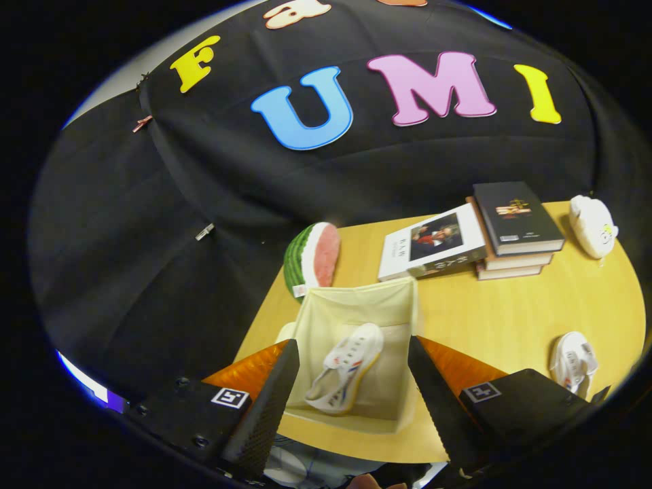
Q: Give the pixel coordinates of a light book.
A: [432, 243]
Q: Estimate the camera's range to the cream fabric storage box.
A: 37.4 cm
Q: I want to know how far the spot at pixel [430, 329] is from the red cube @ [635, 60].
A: not in the image
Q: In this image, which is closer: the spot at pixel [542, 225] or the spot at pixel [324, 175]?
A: the spot at pixel [542, 225]
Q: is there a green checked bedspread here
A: no
